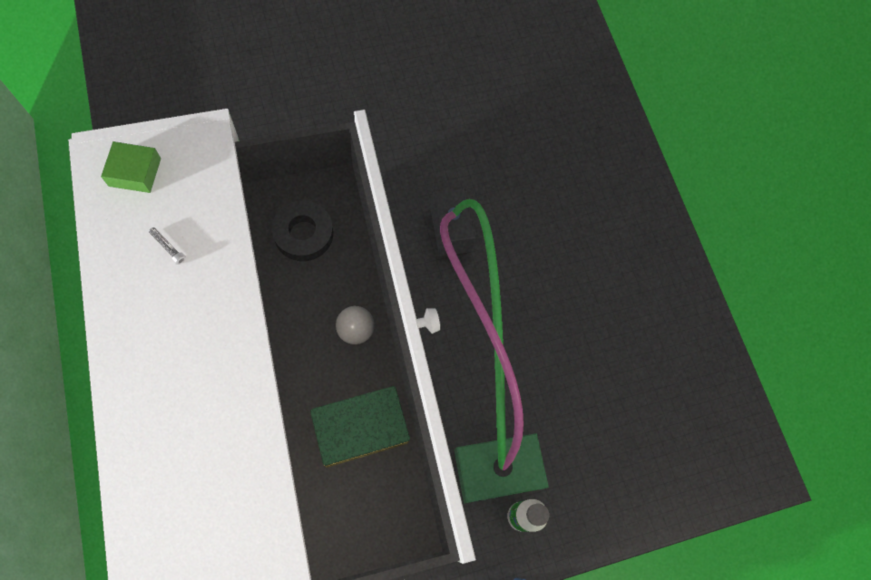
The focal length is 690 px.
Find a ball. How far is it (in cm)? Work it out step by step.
Position in the image: (355, 324)
Opposite edges: (336, 325), (374, 325)
Apparent size = 374 - 336 = 38 px
Physical size ≈ 4.1 cm
Distance = focal length × physical size / apparent size = 690 × 4.1 / 38 = 74.4 cm
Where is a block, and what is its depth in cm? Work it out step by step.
Position in the image: (131, 167)
Opposite edges: (127, 188), (134, 145)
Apparent size = √((134 - 127)² + (188 - 145)²) = 44 px
Physical size ≈ 4.5 cm
Distance = focal length × physical size / apparent size = 690 × 4.5 / 44 = 70.6 cm
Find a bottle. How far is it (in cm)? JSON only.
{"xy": [528, 516], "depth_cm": 96.9}
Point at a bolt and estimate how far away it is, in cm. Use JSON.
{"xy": [168, 246], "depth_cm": 68.0}
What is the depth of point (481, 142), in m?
1.306
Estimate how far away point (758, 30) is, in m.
2.262
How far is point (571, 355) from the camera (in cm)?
118.1
